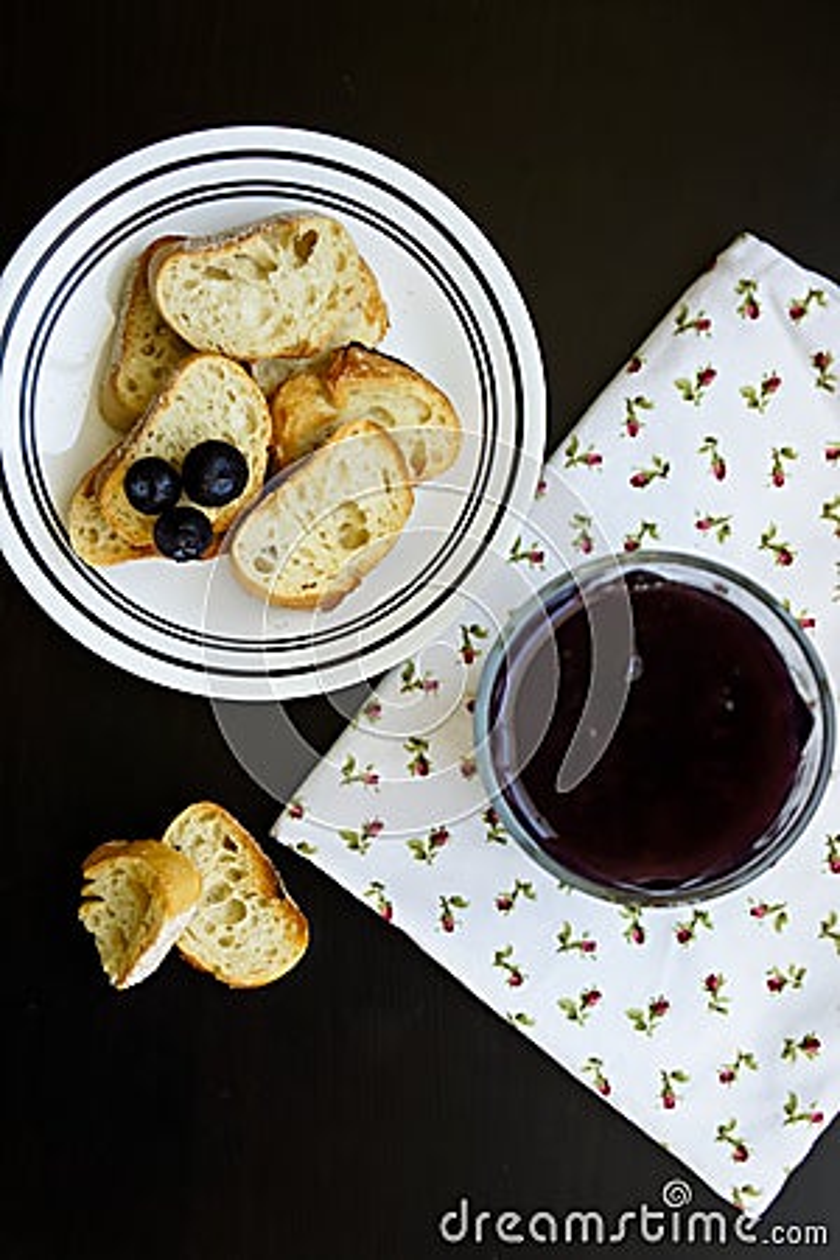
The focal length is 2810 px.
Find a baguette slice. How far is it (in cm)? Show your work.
Pixel: (270, 289)
Edge pixels: (149, 284), (379, 292)
Apparent size = √((379 − 149)² + (292 − 284)²) = 230 px
Physical size ≈ 7.6 cm
Distance from the camera = focal length × physical size / apparent size = 2810 × 7.6 / 230 = 92.9 cm
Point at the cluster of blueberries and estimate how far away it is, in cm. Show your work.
Pixel: (194, 483)
Edge pixels: (155, 527), (236, 449)
Apparent size = √((236 − 155)² + (527 − 449)²) = 112 px
Physical size ≈ 3.7 cm
Distance from the camera = focal length × physical size / apparent size = 2810 × 3.7 / 112 = 92.8 cm
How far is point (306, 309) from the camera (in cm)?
93.0
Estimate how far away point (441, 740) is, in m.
0.95
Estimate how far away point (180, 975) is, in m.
0.96
